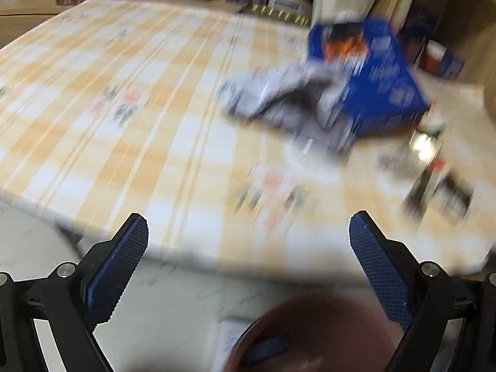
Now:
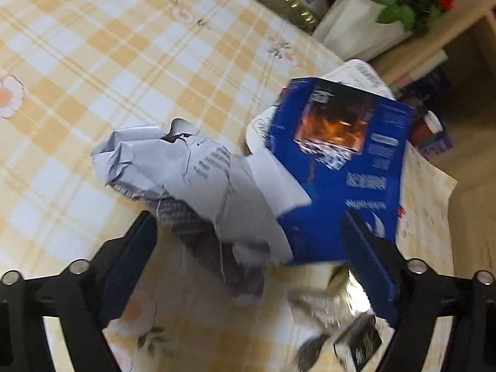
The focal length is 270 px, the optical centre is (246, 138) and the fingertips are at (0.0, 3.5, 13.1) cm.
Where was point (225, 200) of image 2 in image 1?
[304, 81]
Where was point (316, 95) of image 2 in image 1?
[324, 31]
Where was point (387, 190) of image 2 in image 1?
[402, 72]
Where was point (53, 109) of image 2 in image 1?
[174, 93]
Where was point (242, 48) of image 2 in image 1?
[268, 44]
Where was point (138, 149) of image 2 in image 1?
[244, 82]
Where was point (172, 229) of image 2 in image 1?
[279, 126]
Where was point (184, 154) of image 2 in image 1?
[269, 73]
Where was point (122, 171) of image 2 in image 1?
[238, 97]
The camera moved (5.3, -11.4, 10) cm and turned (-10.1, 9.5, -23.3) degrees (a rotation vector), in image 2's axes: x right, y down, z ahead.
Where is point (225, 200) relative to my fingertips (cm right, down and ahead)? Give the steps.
In image 1: (304, 81)
Lens distortion: small
Without the rotation = (304, 81) rotated by (10.1, -9.5, 23.3) degrees = (289, 52)
Parallax in y = 52 - 200 = -148 px
Pixels from centre = 52 - 138 = -86 px
Depth = (focal length × move down - pixels from centre × move ahead) / parallax = (270 × (-11.4) - (-86) × 10) / (-148) = (-3078 - (-860)) / (-148) = -2218 / (-148) = 15.0 cm
Right of the camera = (x - centre x) × depth / focal length = (225 - 246) × 15.0 / 270 = -1.2 cm
Down from the camera = (y - centre y) × depth / focal length = (200 - 138) × 15.0 / 270 = 3.4 cm
Offset = (right, down, depth) - fingertips = (-1.2, 3.4, 15.0) - (0.0, 3.5, 13.1) = (-1.2, -0.1, 1.9) cm
Between the fingers? no
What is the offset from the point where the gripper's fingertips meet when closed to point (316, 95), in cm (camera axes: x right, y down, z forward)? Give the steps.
In image 1: (324, 31)
Lens distortion: too large to triangulate
Depth by eye ≈ 19.6 cm
Right of the camera = (x - centre x) × depth / focal length = (316 - 246) × 19.6 / 270 = 5.1 cm
Down from the camera = (y - centre y) × depth / focal length = (95 - 138) × 19.6 / 270 = -3.1 cm
Offset = (right, down, depth) - fingertips = (5.1, -3.1, 19.6) - (0.0, 3.5, 13.1) = (5.1, -6.6, 6.5) cm
Between the fingers? no
